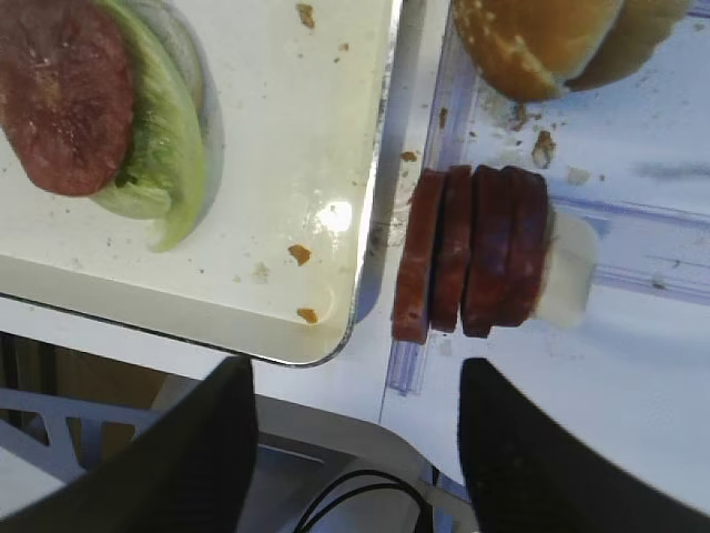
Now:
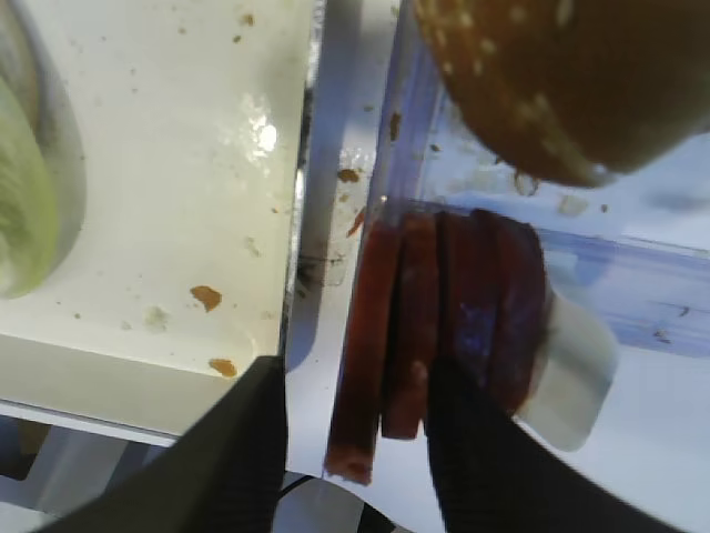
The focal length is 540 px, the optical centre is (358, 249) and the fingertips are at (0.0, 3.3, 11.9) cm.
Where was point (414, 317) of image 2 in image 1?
[454, 218]
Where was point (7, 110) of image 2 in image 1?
[185, 104]
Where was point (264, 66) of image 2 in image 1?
[354, 78]
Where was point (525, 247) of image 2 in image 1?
[535, 180]
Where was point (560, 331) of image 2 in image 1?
[560, 238]
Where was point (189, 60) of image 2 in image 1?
[303, 76]
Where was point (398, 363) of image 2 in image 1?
[444, 246]
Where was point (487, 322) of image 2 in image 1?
[505, 225]
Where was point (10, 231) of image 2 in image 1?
[171, 192]
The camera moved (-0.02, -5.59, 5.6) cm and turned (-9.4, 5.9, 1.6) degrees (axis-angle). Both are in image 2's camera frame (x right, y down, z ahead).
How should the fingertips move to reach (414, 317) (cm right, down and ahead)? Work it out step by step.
Match in image 1: (454, 218)
Lens distortion: small
Corrected for the turn = (454, 218) rotated by (9.4, -5.9, -1.6) degrees = (397, 126)
Shift in y = 126 - 317 = -191 px
Pixels from centre = 126 - 249 = -123 px
Depth = (focal length · move down - pixels from centre · move ahead) / shift = (540 · (-5.59) - (-123) · 5.6) / (-191) = (-3018.6 - (-688.8)) / (-191) = -2329.8 / (-191) = 12.2 cm
Right of the camera = (x - centre x) · depth / focal length = (414 - 358) · 12.2 / 540 = 1.3 cm
Down from the camera = (y - centre y) · depth / focal length = (317 - 249) · 12.2 / 540 = 1.5 cm
Offset = (right, down, depth) - fingertips = (1.3, 1.5, 12.2) - (0.0, 3.3, 11.9) = (1.3, -1.8, 0.3) cm
Between the fingers? maybe
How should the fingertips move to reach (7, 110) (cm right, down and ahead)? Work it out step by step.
Match in image 1: (185, 104)
Lens distortion: small
Corrected for the turn = (185, 104) rotated by (9.4, -5.9, -1.6) degrees = (102, 2)
Shift in y = 2 - 110 = -108 px
Pixels from centre = 2 - 249 = -247 px
Depth = (focal length · move down - pixels from centre · move ahead) / shift = (540 · (-5.59) - (-247) · 5.6) / (-108) = (-3018.6 - (-1383.2)) / (-108) = -1635.4 / (-108) = 15.1 cm
Right of the camera = (x - centre x) · depth / focal length = (7 - 358) · 15.1 / 540 = -9.8 cm
Down from the camera = (y - centre y) · depth / focal length = (110 - 249) · 15.1 / 540 = -3.9 cm
Offset = (right, down, depth) - fingertips = (-9.8, -3.9, 15.1) - (0.0, 3.3, 11.9) = (-9.8, -7.2, 3.2) cm
Between the fingers? no
